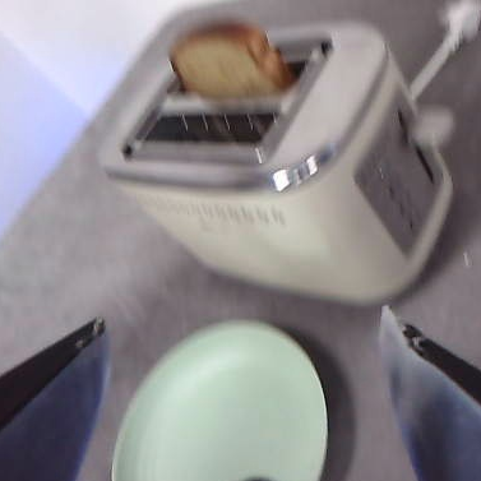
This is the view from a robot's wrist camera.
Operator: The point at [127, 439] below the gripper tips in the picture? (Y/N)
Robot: Y
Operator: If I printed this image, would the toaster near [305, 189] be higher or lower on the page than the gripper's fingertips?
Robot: Higher
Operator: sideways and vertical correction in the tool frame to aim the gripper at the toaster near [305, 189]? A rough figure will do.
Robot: Right by 0.04 m, then down by 0.04 m
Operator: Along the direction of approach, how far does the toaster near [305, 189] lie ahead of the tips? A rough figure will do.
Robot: 0.23 m
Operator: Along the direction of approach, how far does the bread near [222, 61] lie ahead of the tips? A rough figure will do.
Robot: 0.34 m
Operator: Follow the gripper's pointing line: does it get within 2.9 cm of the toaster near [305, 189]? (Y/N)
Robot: N
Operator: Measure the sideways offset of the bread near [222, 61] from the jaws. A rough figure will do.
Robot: Left by 0.02 m
